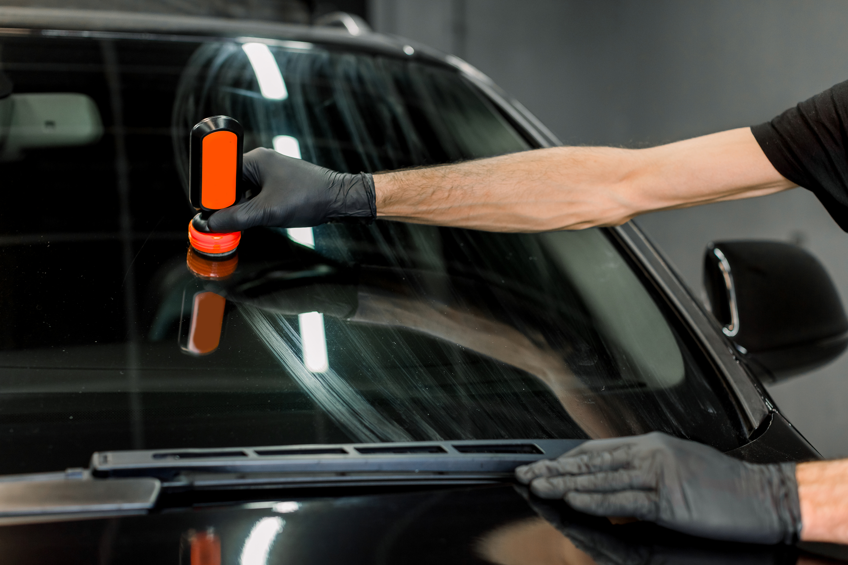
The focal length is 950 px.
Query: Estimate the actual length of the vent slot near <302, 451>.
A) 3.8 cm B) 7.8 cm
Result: B
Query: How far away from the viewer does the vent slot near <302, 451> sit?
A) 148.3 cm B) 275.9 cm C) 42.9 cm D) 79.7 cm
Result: D
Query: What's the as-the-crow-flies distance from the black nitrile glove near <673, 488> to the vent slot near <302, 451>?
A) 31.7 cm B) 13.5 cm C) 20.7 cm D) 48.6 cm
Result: A
